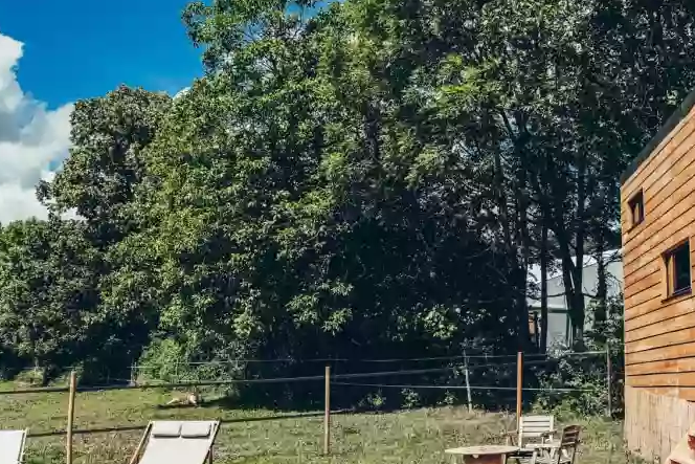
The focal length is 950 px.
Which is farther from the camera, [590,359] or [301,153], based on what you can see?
[301,153]

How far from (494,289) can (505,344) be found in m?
1.45

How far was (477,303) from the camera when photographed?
24.3 metres

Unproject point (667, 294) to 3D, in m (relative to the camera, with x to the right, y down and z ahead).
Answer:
(3.75, 0.73, 10.97)

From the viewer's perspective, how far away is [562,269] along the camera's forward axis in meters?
23.9

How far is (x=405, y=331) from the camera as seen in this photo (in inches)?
914

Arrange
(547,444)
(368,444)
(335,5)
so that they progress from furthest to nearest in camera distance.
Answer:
(335,5) > (368,444) > (547,444)

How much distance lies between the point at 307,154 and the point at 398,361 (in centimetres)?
581

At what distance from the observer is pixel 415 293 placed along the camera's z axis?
24.0m

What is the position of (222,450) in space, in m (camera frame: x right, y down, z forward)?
(-1.83, 3.21, 13.97)

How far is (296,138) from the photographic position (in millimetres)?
23825

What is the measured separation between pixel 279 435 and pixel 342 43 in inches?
415

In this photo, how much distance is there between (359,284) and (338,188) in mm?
2867

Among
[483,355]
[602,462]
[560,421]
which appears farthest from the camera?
[483,355]

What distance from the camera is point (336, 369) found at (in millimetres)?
25406

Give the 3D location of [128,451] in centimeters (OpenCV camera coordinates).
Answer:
(-317, 318, 1387)

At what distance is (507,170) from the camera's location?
23.3m

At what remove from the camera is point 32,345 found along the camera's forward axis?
1432 inches

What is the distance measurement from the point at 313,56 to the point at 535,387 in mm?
10310

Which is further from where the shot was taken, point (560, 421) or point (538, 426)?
point (560, 421)

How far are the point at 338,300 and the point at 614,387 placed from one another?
24.0ft

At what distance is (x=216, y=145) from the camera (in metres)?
24.2

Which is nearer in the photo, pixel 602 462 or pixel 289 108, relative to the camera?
pixel 602 462
